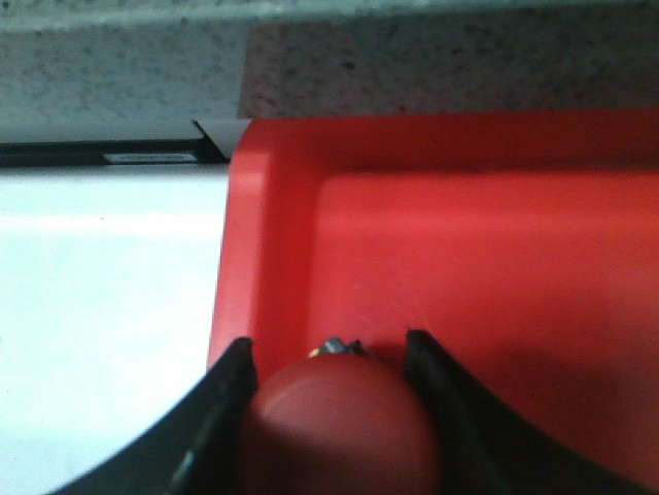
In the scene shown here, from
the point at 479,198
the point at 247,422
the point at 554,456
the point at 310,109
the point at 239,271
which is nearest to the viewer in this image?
the point at 554,456

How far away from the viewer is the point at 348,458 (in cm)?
8.1

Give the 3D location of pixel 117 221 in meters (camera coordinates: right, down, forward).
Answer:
(-0.085, -0.006, 0.208)

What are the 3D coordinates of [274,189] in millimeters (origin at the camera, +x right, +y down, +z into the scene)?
(-17, -15, 168)

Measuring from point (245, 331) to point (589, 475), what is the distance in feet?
0.347

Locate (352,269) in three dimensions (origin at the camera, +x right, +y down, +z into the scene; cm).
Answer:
(1.0, 1.2, 18.4)

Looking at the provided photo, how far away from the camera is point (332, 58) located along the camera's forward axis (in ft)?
0.377

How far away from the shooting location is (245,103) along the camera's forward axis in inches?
5.40

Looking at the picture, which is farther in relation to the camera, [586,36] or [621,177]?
[621,177]

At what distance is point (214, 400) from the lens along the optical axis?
0.085m

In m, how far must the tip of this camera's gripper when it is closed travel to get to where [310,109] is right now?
0.070

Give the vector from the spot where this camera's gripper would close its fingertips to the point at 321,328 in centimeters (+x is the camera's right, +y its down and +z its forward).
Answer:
(-0.5, 0.1, 6.1)

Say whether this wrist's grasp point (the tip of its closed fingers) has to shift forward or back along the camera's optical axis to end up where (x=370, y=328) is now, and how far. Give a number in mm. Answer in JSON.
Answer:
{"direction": "forward", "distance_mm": 60}

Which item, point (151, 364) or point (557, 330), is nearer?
point (557, 330)

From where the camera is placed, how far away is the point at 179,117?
147 millimetres

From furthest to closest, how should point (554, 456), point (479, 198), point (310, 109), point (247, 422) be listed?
point (479, 198), point (310, 109), point (247, 422), point (554, 456)

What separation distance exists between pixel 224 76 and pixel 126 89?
1.14 inches

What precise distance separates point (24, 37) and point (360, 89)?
0.079 meters

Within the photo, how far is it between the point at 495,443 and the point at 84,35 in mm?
115

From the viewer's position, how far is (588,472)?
0.063 metres

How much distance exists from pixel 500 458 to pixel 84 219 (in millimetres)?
192

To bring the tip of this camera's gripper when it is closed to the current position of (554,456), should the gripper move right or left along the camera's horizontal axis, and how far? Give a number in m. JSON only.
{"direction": "right", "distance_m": 0.027}

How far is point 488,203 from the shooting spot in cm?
18.3

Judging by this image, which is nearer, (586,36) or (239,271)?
(586,36)

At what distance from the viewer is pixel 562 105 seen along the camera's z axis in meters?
0.128

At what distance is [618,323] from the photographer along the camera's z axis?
0.165 meters

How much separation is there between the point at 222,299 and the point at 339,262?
0.048 meters
